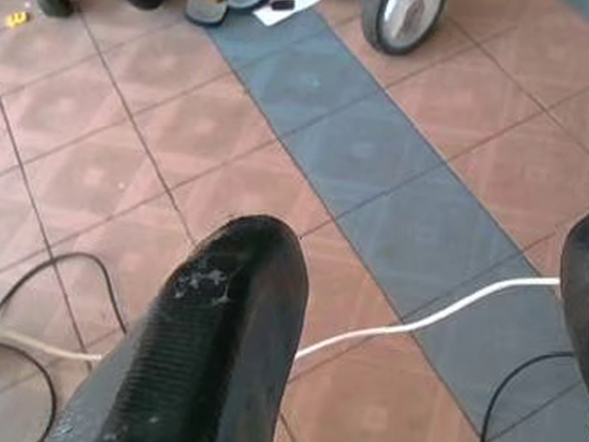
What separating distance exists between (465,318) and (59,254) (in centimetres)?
60.1

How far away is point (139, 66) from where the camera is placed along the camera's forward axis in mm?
1304

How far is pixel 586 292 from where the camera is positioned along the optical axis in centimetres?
8.9

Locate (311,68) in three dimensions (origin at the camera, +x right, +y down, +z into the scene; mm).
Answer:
(31, -258, 1223)

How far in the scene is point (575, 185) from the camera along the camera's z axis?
3.265 feet

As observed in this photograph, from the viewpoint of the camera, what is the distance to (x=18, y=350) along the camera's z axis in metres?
1.044

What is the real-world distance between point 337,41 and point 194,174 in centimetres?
34.6

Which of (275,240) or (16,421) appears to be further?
(16,421)

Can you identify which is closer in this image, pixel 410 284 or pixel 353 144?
pixel 410 284

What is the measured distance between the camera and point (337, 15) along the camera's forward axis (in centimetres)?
128.3

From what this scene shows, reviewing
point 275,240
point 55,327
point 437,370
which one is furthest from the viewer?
point 55,327

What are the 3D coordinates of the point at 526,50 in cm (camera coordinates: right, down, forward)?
(38.4, -28.3, 115.2)

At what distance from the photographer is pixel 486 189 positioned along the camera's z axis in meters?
1.024

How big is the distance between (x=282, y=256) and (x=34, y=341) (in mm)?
1026

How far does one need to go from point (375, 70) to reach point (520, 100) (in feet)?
0.812

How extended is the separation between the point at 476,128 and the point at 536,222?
0.626ft

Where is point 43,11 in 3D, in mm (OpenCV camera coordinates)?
(-472, -399, 1437)

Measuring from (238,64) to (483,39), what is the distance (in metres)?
0.421

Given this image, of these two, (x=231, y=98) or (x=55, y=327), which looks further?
(x=231, y=98)

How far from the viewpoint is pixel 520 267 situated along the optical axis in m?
0.948

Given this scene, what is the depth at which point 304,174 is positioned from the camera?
1.103 metres

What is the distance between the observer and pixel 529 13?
119.7 cm

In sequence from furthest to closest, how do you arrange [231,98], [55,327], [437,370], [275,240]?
[231,98] → [55,327] → [437,370] → [275,240]
